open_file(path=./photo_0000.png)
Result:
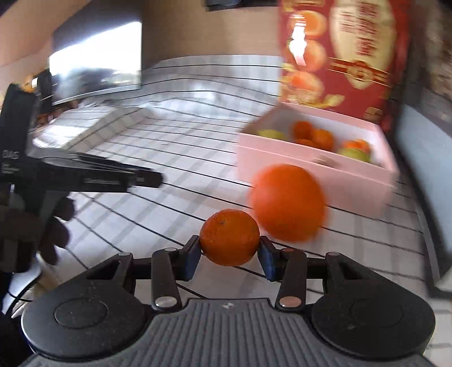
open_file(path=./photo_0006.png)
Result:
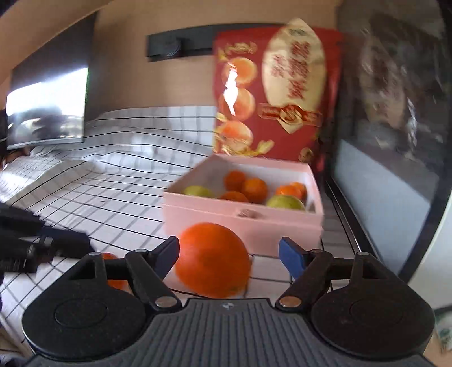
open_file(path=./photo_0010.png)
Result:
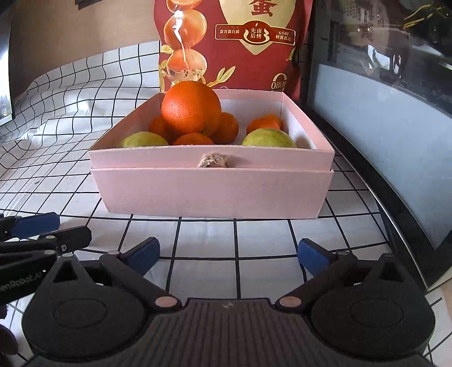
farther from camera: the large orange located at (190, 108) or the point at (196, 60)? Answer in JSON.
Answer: {"result": "point at (196, 60)"}
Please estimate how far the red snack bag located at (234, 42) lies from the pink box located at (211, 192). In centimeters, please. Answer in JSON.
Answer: {"result_cm": 23.5}
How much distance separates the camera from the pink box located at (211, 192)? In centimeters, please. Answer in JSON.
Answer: {"result_cm": 16.1}
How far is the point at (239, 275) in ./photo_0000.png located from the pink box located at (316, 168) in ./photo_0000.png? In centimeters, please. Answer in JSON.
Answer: {"result_cm": 14.0}
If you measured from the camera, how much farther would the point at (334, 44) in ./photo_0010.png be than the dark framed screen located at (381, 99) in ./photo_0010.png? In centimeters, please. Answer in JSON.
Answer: {"result_cm": 12.4}
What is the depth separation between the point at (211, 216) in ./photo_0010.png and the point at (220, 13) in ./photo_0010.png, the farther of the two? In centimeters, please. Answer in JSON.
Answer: {"result_cm": 4.6}
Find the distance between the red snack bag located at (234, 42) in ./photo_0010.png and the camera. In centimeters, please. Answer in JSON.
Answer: {"result_cm": 25.0}
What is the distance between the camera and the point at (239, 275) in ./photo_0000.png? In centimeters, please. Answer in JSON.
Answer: {"result_cm": 16.6}
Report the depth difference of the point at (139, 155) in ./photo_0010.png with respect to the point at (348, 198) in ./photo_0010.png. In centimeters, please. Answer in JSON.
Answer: {"result_cm": -5.6}
